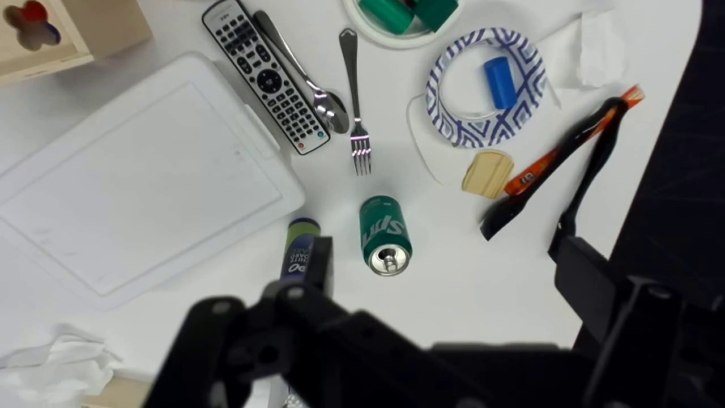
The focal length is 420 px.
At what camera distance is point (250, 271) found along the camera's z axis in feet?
2.206

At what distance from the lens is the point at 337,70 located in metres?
0.524

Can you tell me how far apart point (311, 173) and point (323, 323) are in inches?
19.92

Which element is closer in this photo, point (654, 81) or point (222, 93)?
point (222, 93)

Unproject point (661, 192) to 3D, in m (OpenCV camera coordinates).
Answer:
(1.164, -0.050, 1.642)

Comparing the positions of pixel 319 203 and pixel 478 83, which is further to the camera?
pixel 319 203

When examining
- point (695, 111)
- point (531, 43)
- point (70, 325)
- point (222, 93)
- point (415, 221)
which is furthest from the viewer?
point (695, 111)

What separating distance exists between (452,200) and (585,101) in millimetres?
226

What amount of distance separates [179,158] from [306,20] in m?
0.217

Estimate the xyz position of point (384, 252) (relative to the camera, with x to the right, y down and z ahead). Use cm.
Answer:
(2.4, 6.0, 53.5)

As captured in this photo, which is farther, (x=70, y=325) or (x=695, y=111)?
(x=695, y=111)

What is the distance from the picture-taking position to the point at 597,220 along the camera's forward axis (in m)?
0.678

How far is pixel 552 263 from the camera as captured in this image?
0.717 m

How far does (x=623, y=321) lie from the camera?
95 mm

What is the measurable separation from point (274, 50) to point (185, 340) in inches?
18.00

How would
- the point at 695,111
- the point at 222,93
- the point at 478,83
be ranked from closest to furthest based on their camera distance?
the point at 222,93, the point at 478,83, the point at 695,111

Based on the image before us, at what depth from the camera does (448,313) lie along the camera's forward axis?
0.758 m

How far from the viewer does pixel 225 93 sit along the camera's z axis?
40.8 cm

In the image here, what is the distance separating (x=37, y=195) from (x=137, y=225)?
0.103 meters

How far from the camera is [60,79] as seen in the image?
0.503 metres

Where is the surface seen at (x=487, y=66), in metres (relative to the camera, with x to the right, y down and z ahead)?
(0.153, -0.175, 0.525)

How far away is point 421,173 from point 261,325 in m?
0.515

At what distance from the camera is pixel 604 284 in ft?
0.421
